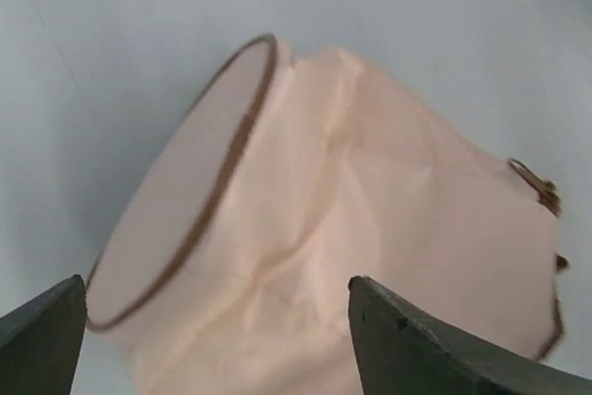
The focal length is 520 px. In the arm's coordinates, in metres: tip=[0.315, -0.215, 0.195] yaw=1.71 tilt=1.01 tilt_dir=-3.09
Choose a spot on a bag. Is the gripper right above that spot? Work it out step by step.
Bag: pixel (239, 336)
Where the gripper would land: (178, 294)
Error right in the picture ≈ 0.018 m
Error up in the picture ≈ -0.017 m
Picture right, in the arm's axes = (cos(yaw), sin(yaw)) = (cos(1.71), sin(1.71)) = (-0.139, 0.990)
Picture up, in the arm's axes = (-sin(yaw), cos(yaw)) = (-0.990, -0.139)
Move = error right · picture right + error up · picture up = 0.018 · (-0.139, 0.990) + (-0.017) · (-0.990, -0.139) = (0.014, 0.020) m
Target = tip + move = (0.315, -0.215) + (0.014, 0.020) = (0.329, -0.195) m
Distance to move = √(0.014² + 0.020²) = 0.024 m
Lined up (within 0.02 m)? 0.024 ≥ 0.02, so no
